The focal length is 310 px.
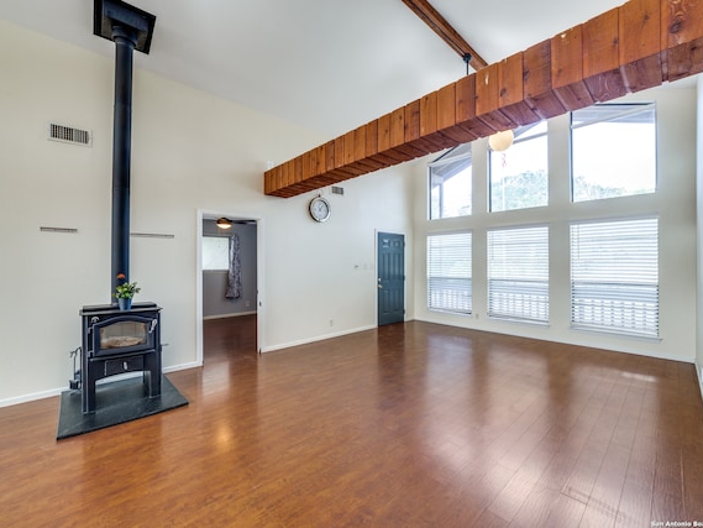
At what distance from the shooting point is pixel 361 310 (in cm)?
634

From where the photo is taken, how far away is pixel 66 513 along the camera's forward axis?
1794 millimetres

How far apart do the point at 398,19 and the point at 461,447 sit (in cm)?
422

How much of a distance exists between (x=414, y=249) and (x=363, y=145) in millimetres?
4623

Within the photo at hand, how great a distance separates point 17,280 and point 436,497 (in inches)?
168

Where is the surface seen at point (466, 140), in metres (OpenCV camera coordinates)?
(1.01, -1.08, 2.68)

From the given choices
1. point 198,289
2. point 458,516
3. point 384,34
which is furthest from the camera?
point 198,289

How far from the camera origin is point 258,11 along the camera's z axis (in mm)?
3164

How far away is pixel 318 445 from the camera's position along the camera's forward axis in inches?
94.6

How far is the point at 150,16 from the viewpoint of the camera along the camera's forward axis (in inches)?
123

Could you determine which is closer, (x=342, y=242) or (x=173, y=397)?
(x=173, y=397)

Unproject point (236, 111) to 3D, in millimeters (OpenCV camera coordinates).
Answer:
(-1693, -2252, 4665)

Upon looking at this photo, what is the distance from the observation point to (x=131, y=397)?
10.7ft

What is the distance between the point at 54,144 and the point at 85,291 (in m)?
1.60

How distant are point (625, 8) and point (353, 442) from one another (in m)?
3.26

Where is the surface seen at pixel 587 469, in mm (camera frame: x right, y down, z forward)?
(1600, 1388, 2046)

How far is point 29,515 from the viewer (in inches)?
70.6

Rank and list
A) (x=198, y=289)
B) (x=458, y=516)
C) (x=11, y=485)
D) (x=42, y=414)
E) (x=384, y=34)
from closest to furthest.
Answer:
(x=458, y=516), (x=11, y=485), (x=42, y=414), (x=384, y=34), (x=198, y=289)

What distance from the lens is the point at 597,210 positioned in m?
4.80

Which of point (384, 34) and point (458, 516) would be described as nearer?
point (458, 516)

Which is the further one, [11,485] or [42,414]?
[42,414]

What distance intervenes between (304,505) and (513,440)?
165 centimetres

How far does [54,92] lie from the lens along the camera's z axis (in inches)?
134
